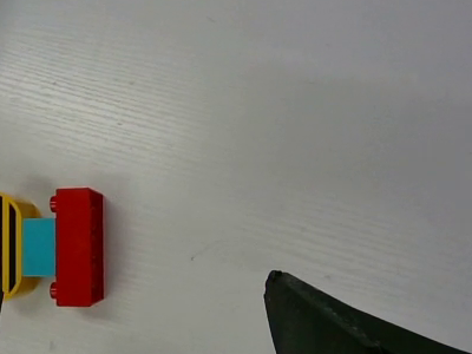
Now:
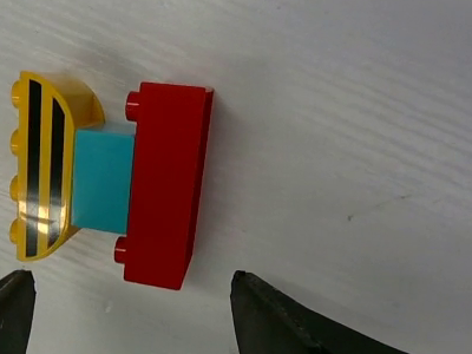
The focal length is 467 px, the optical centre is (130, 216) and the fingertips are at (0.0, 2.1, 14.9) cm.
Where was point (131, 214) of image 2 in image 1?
[57, 264]
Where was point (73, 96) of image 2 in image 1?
[21, 203]
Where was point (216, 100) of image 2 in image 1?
[105, 200]
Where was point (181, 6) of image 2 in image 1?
[79, 152]
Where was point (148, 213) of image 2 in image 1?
[66, 262]
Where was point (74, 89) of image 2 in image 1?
[22, 201]
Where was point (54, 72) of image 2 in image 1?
[9, 193]
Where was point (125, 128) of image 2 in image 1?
[51, 217]
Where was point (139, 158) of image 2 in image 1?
[59, 231]
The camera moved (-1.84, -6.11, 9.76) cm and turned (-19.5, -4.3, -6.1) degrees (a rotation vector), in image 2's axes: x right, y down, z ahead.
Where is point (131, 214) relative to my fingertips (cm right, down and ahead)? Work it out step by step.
Same point in image 1: (57, 264)
Lens distortion: small
Corrected for the turn = (57, 264) rotated by (19.5, 4.3, 6.1) degrees = (95, 97)
Shift in y = 97 − 214 = -117 px
Pixels from centre = 97 − 216 = -119 px
Depth = (focal length × move down − pixels from centre × move ahead) ÷ shift = (467 × (-6.11) − (-119) × 9.76) ÷ (-117) = (-2853.37 − (-1161.44)) ÷ (-117) = -1691.93 ÷ (-117) = 14.5 cm
Right of the camera = (x − centre x) × depth ÷ focal length = (131 − 130) × 14.5 ÷ 467 = 0.0 cm
Down from the camera = (y − centre y) × depth ÷ focal length = (214 − 216) × 14.5 ÷ 467 = -0.1 cm
Offset = (right, down, depth) − fingertips = (0.0, -0.1, 14.5) − (0.0, 2.1, 14.9) = (0.0, -2.2, -0.4) cm
Is that point where the fingertips would close? maybe
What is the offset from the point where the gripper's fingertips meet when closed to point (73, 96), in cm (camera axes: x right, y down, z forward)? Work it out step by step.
Same point in image 1: (21, 203)
Lens distortion: small
Corrected for the turn = (21, 203) rotated by (19.5, 4.3, 6.1) degrees = (62, 27)
Shift in y = 27 − 96 = -69 px
Pixels from centre = 27 − 216 = -189 px
Depth = (focal length × move down − pixels from centre × move ahead) ÷ shift = (467 × (-6.11) − (-189) × 9.76) ÷ (-69) = (-2853.37 − (-1844.64)) ÷ (-69) = -1008.73 ÷ (-69) = 14.6 cm
Right of the camera = (x − centre x) × depth ÷ focal length = (73 − 130) × 14.6 ÷ 467 = -1.8 cm
Down from the camera = (y − centre y) × depth ÷ focal length = (96 − 216) × 14.6 ÷ 467 = -3.8 cm
Offset = (right, down, depth) − fingertips = (-1.8, -3.8, 14.6) − (0.0, 2.1, 14.9) = (-1.8, -5.9, -0.3) cm
Is that point where the fingertips would close? no
